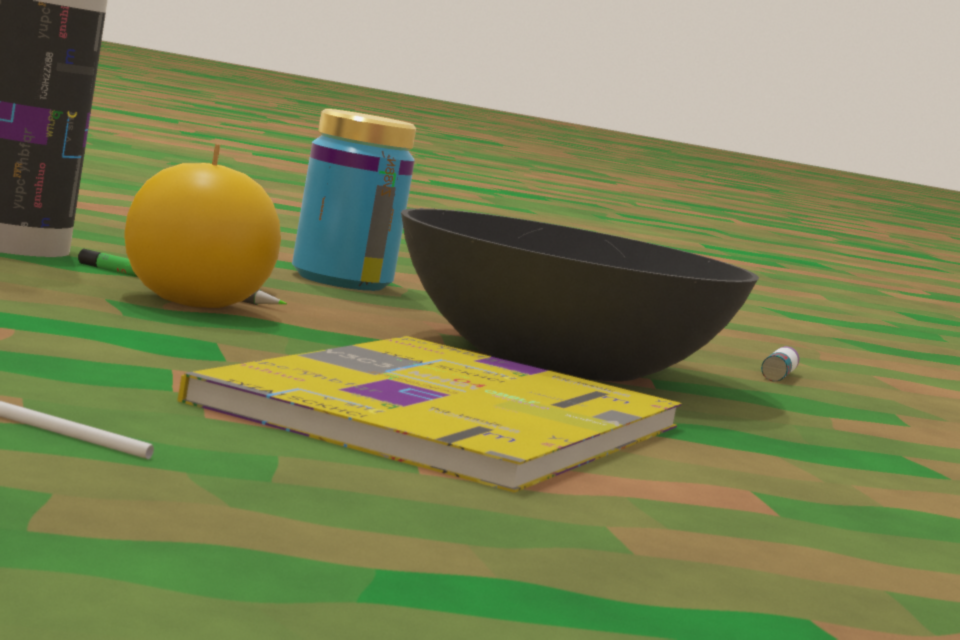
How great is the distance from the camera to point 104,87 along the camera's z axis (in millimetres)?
2769

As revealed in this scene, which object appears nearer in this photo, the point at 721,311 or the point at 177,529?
the point at 177,529

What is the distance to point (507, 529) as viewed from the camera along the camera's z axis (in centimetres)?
58.7

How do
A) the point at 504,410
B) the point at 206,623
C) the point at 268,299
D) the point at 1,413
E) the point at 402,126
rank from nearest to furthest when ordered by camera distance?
the point at 206,623 → the point at 1,413 → the point at 504,410 → the point at 268,299 → the point at 402,126

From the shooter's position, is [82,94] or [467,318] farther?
[82,94]

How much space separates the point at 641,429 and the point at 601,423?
4.3 centimetres

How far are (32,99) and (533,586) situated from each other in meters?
0.531

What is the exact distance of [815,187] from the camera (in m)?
3.937

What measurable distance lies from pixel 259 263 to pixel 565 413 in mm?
211

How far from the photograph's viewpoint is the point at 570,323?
2.838 feet

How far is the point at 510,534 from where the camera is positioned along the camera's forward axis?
58.2 cm

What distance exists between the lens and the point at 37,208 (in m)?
0.974

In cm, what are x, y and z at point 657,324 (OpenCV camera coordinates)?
(8.2, 0.2, 87.0)

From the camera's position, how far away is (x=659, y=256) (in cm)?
100.7

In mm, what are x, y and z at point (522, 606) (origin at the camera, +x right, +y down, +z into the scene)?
(11, 77, 507)

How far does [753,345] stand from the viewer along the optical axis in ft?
3.771

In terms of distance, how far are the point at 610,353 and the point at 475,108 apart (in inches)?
172.23
